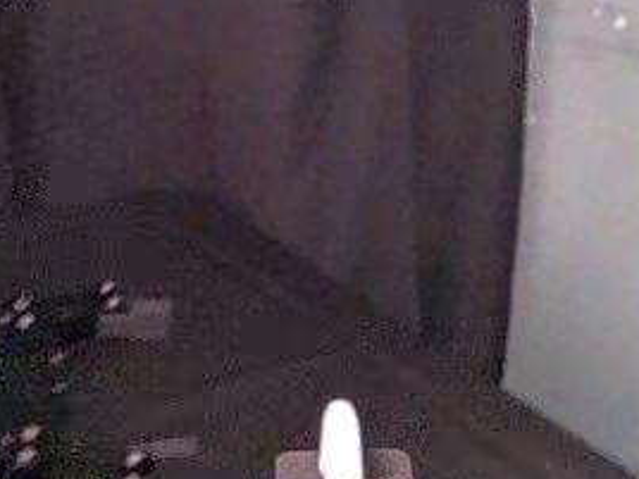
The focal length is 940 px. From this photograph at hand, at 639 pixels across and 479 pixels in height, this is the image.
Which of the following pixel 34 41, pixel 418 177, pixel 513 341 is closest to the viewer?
pixel 34 41

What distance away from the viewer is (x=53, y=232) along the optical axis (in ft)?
2.731

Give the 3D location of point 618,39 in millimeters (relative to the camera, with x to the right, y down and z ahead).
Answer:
(266, -179, 830)

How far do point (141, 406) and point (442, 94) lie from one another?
0.459m

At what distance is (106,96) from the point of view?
851 mm

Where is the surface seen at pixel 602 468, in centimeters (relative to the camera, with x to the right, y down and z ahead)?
(15.8, 12.6, 55.0)

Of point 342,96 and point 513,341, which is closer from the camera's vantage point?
point 342,96

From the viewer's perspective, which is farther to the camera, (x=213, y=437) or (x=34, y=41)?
(x=34, y=41)

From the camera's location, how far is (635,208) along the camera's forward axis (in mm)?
864

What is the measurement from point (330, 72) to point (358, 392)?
0.388 meters

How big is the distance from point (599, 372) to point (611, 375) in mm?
15

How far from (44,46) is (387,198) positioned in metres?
0.371

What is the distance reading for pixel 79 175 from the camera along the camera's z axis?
2.873 ft

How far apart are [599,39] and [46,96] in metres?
0.503

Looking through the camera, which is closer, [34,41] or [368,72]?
[34,41]

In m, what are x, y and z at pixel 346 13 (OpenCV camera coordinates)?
(0.026, -0.216, 0.880)

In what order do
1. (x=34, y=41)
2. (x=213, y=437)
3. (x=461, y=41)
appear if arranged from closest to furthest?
(x=213, y=437) < (x=34, y=41) < (x=461, y=41)

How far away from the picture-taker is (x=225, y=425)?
58.1 cm

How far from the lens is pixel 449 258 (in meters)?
0.969

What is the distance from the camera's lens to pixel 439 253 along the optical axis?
3.185 ft

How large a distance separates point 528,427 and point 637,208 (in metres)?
0.351

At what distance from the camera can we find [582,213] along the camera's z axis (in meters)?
0.913

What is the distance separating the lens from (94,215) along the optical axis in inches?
33.98
